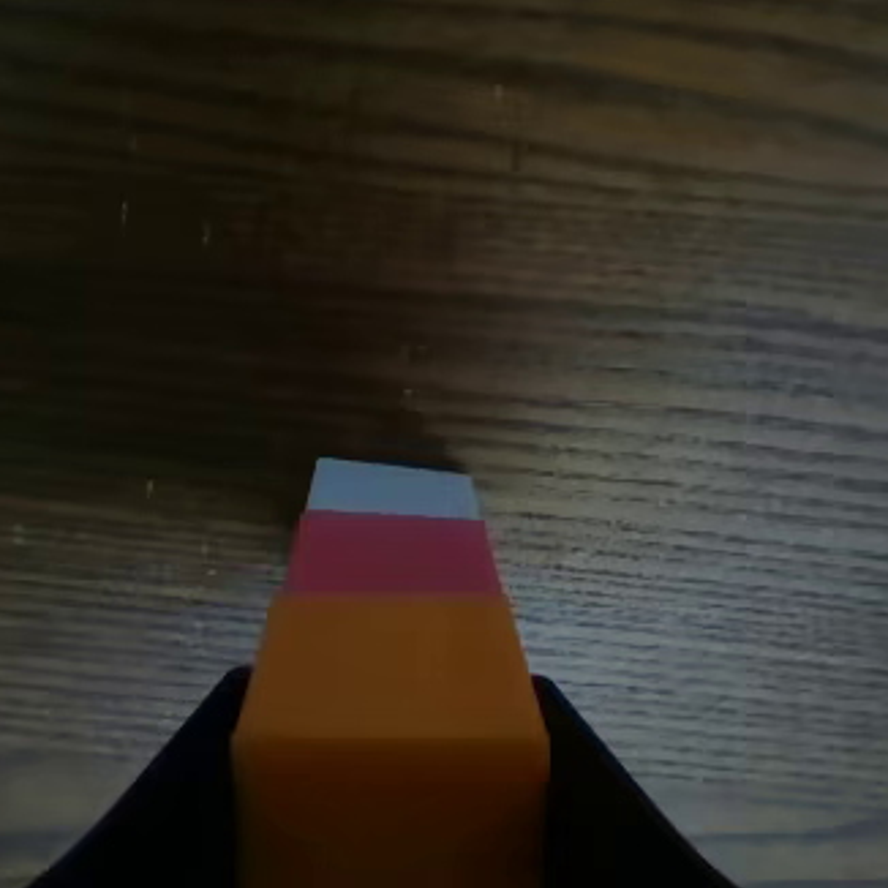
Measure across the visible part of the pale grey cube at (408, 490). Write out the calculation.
Actual span: about 2.6 cm
Opposite edges: (310, 484), (476, 495)
Span in pixels = sqrt((476 - 310)^2 + (495 - 484)^2) = 166 px
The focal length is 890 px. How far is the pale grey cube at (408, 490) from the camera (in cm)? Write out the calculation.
Distance from the camera = focal length * actual span / span in pixels = 890 * 2.6 / 166 = 13.9 cm
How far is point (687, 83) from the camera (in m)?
0.133
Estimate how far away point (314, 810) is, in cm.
7.2
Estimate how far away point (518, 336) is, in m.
0.143
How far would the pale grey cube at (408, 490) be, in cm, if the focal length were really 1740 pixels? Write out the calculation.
Distance from the camera = focal length * actual span / span in pixels = 1740 * 2.6 / 166 = 27.3 cm
